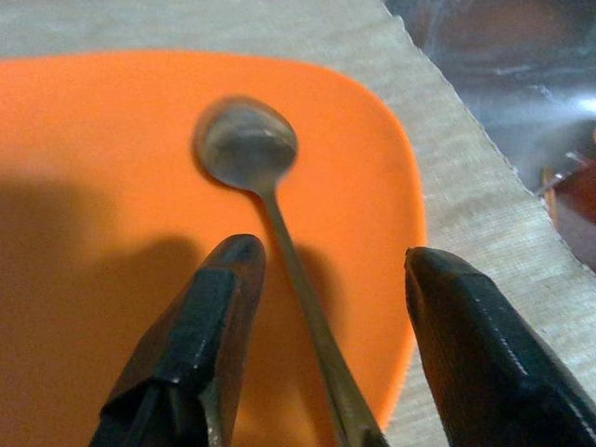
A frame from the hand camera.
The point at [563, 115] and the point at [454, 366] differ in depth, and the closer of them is the point at [454, 366].
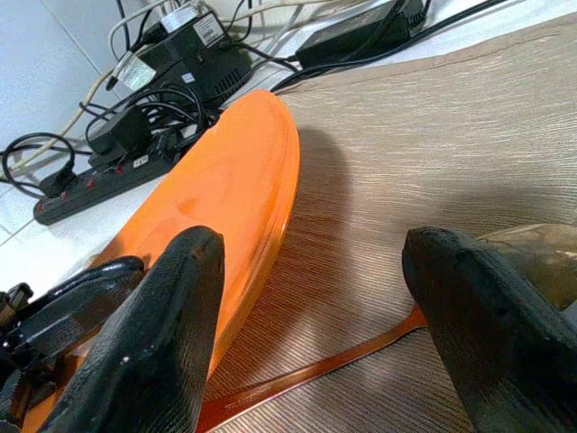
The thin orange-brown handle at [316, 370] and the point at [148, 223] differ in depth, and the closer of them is the thin orange-brown handle at [316, 370].
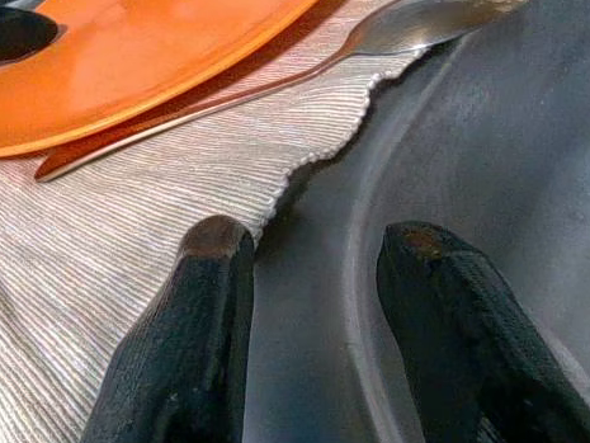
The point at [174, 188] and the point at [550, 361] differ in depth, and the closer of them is the point at [550, 361].
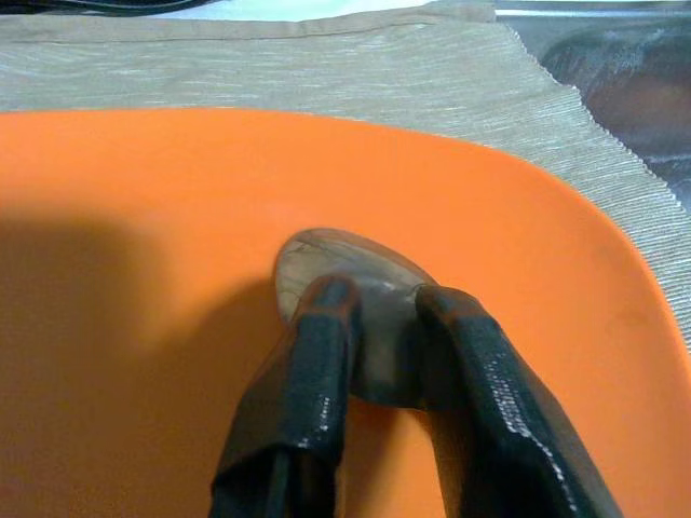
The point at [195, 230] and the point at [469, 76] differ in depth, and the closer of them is the point at [195, 230].
